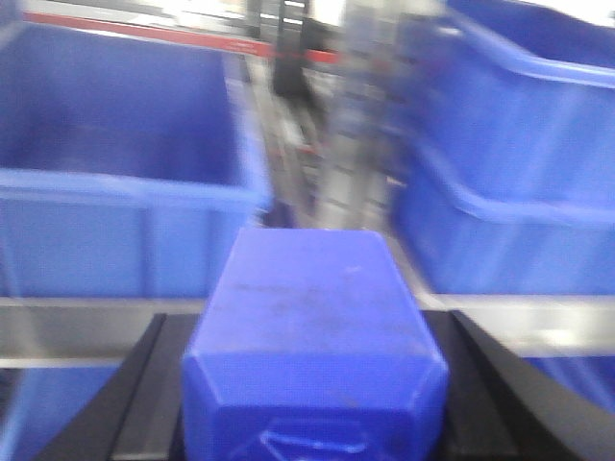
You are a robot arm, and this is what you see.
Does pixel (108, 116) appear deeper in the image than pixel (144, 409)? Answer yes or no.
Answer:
yes
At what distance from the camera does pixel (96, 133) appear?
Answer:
Pixel (96, 133) appears at a camera distance of 81.1 cm.
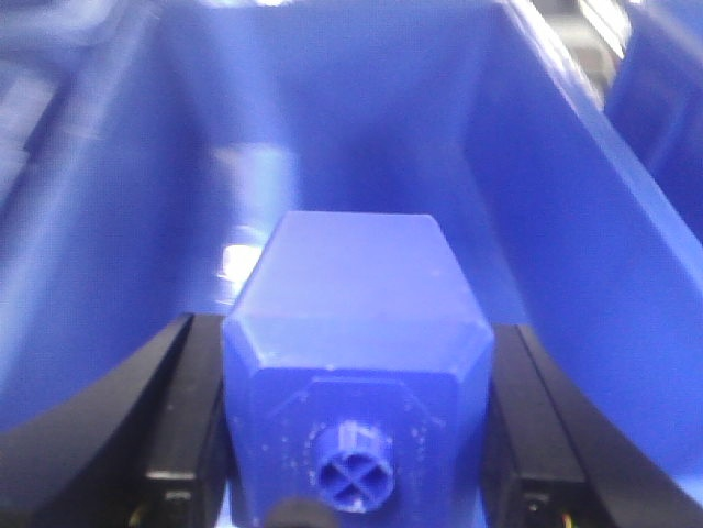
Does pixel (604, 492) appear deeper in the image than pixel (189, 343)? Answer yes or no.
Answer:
no
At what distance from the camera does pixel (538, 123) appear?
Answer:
Pixel (538, 123) appears at a camera distance of 39.3 cm.
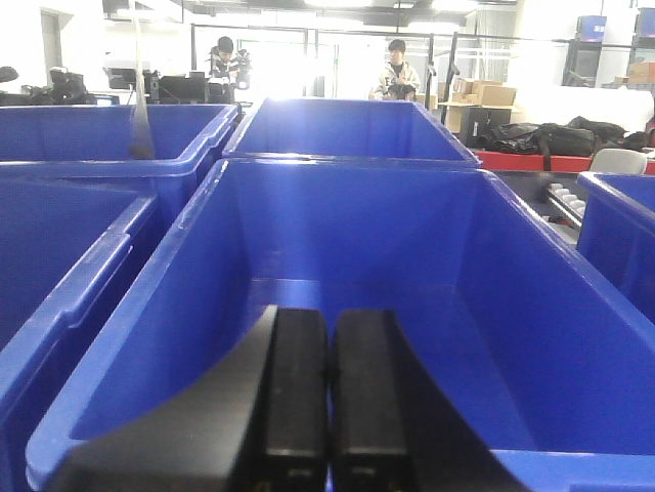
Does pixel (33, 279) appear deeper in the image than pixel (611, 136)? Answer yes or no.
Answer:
no
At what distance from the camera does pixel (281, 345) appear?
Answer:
Pixel (281, 345) appears at a camera distance of 10.1 cm.
